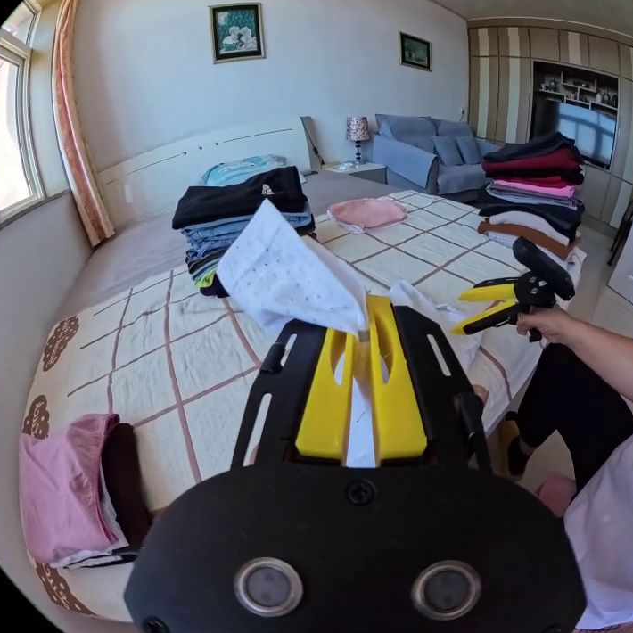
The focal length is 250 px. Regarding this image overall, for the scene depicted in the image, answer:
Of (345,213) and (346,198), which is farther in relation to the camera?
(346,198)

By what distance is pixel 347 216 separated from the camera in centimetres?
93.8

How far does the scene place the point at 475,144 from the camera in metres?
2.468

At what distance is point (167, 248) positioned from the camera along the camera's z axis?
1.094m

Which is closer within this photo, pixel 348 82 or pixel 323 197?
pixel 323 197

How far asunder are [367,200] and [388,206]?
4.75 inches

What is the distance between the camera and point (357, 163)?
87.30 inches

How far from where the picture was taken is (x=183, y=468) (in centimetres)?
34.2

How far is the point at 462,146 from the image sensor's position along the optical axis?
92.85 inches

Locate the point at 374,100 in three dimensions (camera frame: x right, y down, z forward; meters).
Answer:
(0.538, -2.300, 1.995)

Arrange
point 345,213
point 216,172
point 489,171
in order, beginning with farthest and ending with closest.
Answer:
point 216,172
point 345,213
point 489,171

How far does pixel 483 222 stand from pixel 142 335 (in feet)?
3.869

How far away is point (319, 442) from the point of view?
6.6cm

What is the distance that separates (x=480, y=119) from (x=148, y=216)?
14.770ft

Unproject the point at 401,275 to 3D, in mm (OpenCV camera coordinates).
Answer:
(224, -107, 630)

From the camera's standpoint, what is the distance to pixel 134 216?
5.460 feet

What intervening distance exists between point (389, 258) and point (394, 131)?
223.1 cm

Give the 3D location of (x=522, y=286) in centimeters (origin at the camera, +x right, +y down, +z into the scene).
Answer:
(29.1, -3.9, 27.5)

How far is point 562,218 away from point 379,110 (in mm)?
2540

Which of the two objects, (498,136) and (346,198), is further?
(498,136)

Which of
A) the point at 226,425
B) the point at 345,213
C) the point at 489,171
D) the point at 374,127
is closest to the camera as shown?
the point at 226,425

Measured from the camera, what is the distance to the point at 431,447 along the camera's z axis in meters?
0.060

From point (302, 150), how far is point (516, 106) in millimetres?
3190
